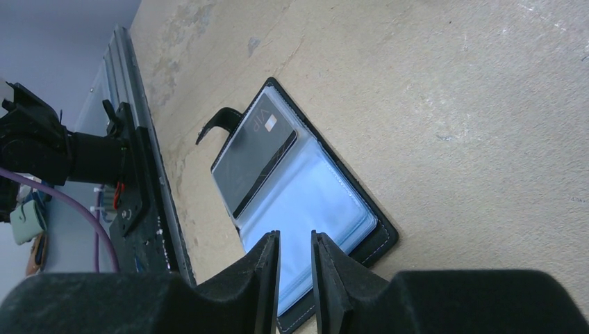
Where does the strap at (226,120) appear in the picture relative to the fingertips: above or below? The strap at (226,120) appears above the fingertips in the picture.
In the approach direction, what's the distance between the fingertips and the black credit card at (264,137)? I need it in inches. It's 3.5 inches.
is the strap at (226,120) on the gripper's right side No.
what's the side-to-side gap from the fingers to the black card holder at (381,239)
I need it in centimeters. Should be 4.5 centimeters right.
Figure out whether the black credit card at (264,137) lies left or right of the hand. Going by the photo, left.
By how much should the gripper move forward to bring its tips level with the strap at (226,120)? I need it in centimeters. 12.7 centimeters ahead.
